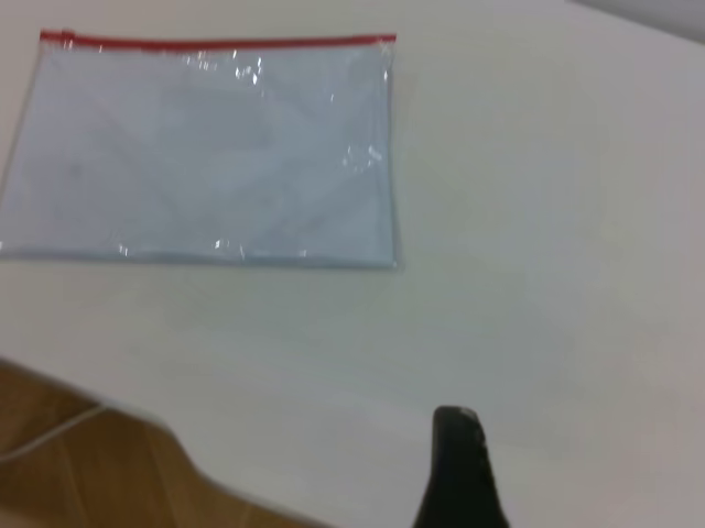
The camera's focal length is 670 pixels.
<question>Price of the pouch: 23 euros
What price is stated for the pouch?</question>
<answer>23 euros</answer>
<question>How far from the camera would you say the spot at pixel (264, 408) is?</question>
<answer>47.5 centimetres.</answer>
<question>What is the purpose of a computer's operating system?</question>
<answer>An operating system manages a computer's hardware and allows other programs to run.</answer>
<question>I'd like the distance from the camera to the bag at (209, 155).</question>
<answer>57.5 centimetres.</answer>
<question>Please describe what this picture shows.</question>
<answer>A clear plastic pouch with a red zip edge lies on a white surface, with a brown wood-look area at the lower left and a dark gripper finger at the bottom.</answer>
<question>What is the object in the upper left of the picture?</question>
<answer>A clear plastic zip pouch</answer>
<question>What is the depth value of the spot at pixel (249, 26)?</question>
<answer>65.3 centimetres.</answer>
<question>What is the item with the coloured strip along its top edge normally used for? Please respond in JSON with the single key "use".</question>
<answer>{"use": "storing and protecting documents or small items"}</answer>
